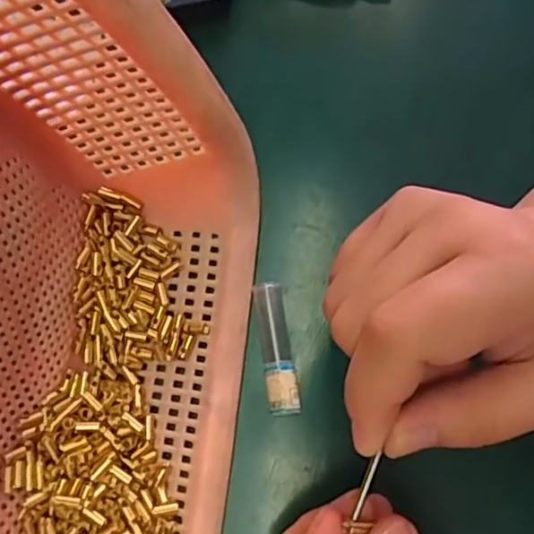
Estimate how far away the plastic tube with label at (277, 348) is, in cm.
25.2
